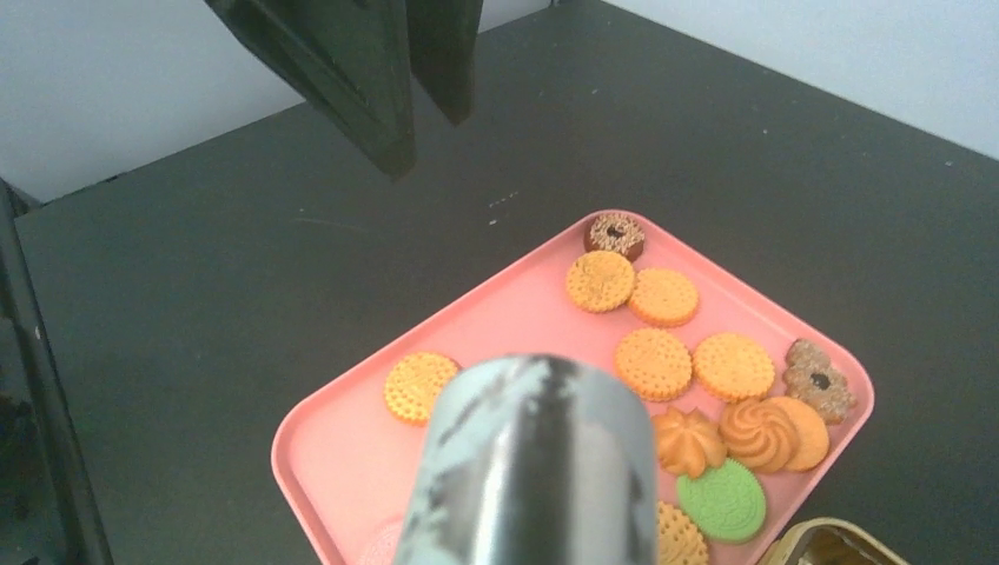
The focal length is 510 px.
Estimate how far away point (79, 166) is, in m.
0.507
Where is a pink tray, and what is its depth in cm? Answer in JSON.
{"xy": [344, 456], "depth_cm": 28.7}
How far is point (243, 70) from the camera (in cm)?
54.7
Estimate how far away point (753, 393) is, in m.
0.295
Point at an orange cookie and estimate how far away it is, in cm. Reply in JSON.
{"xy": [663, 299], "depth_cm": 34.1}
